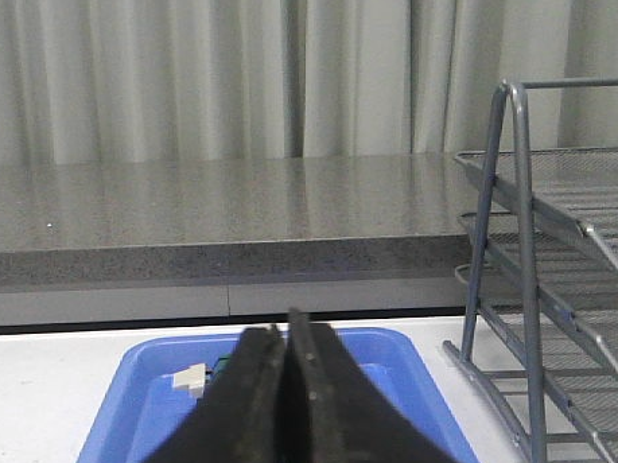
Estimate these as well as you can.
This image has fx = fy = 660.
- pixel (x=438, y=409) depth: 0.50 meters.
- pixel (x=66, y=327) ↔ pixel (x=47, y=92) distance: 0.63 meters.
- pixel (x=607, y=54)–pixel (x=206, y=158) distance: 0.79 meters.
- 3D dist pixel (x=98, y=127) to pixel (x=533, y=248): 1.01 meters.
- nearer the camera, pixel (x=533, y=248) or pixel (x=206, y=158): Pixel (x=533, y=248).
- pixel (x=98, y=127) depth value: 1.26 meters.
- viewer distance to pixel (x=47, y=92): 1.21 meters.
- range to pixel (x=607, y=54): 1.29 meters.
